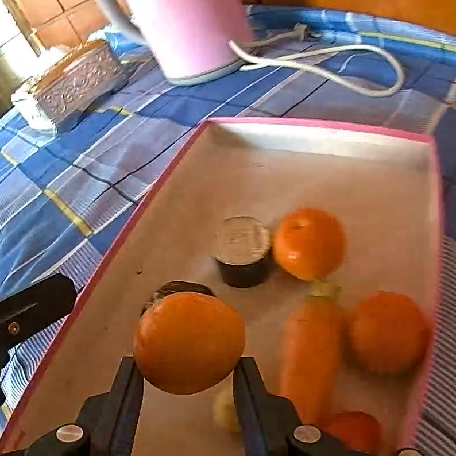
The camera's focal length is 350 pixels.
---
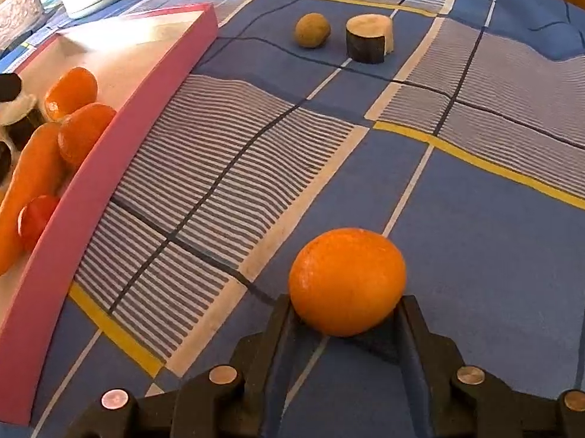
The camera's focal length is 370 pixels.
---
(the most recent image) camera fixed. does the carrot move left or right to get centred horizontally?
Right.
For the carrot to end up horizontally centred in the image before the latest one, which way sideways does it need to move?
Left.
